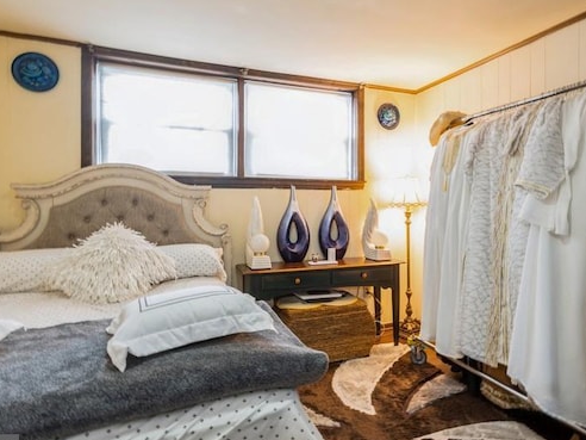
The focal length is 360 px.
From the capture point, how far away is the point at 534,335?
1444 mm

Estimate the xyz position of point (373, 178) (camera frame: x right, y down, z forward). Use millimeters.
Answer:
(715, -371, 3148)

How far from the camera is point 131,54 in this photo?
8.39 feet

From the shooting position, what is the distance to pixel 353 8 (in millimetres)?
1913

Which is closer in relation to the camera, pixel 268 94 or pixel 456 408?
pixel 456 408

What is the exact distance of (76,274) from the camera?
77.3 inches

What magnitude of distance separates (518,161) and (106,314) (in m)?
2.02

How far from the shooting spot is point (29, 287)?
6.59 ft

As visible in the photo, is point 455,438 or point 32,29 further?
point 32,29

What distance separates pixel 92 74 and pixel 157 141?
0.58 m

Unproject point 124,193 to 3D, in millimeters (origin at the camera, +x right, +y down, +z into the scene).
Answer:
(-1118, -180, 2513)

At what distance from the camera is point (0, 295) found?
195 cm

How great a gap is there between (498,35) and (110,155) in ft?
8.87

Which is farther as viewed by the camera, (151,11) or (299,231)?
(299,231)

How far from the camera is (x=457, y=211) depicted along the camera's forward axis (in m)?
2.00

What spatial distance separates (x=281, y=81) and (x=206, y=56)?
0.61 m

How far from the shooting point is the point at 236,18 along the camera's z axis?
2.07 metres

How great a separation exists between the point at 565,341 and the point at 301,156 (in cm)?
220

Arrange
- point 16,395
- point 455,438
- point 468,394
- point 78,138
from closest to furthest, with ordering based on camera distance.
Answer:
point 16,395 < point 455,438 < point 468,394 < point 78,138

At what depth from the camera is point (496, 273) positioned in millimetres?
1752

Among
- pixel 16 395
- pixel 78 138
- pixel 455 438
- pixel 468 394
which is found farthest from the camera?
pixel 78 138

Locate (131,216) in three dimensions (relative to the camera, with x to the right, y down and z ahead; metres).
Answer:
(-1.07, -0.03, 2.52)

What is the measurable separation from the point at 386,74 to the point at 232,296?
2363mm
